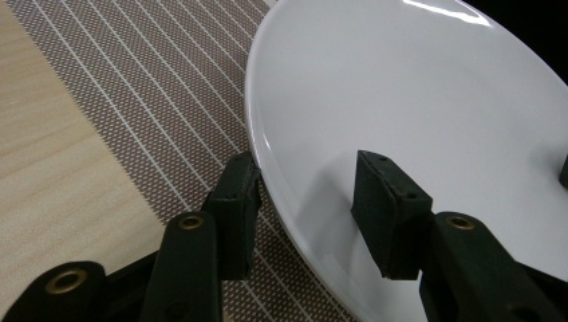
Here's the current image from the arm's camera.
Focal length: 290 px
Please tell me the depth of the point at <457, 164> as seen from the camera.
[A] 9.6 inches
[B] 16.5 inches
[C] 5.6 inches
C

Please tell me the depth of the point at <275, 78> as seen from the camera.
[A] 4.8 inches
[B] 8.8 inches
A

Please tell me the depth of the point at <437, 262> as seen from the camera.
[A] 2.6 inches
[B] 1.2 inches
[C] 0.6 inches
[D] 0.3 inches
A

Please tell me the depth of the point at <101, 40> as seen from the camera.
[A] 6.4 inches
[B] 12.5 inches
A

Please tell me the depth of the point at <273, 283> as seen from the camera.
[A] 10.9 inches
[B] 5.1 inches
B

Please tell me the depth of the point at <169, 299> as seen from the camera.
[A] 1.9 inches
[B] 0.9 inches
A

